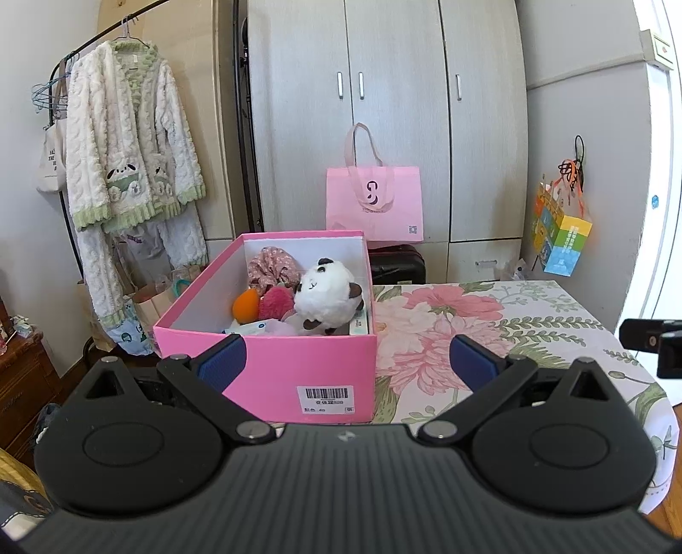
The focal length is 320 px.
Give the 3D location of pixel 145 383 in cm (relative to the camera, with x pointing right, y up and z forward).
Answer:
(-5.9, -3.6, 7.6)

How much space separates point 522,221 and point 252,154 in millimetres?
1091

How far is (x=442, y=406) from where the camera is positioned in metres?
0.29

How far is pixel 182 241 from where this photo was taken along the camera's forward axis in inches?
46.14

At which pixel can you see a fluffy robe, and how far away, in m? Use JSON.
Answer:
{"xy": [127, 149], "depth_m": 0.764}

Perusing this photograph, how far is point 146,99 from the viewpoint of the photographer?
823 millimetres

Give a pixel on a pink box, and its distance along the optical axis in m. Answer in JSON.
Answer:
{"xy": [273, 362], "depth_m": 0.250}

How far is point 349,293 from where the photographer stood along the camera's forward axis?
1.146 feet

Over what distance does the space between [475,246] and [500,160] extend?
35.9 cm

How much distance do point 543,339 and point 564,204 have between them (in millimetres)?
601

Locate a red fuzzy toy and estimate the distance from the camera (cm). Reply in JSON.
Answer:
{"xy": [277, 304], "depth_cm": 42.5}

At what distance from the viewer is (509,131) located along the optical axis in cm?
102.1

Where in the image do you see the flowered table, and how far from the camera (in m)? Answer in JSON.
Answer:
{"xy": [489, 315], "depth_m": 0.447}

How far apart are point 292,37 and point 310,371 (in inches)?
42.99

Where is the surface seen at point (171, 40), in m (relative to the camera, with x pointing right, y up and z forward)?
(-0.719, 0.927, 0.937)

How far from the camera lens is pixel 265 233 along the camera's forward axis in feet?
1.65

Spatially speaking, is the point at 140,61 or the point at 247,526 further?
the point at 140,61

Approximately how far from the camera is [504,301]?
1.578 feet

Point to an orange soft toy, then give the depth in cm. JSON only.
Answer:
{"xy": [246, 306], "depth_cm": 43.3}

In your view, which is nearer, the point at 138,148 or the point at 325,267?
the point at 325,267

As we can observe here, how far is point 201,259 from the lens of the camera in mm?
1253

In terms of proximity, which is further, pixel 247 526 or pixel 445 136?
pixel 445 136

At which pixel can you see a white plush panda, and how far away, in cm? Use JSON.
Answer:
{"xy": [325, 295], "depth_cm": 34.0}
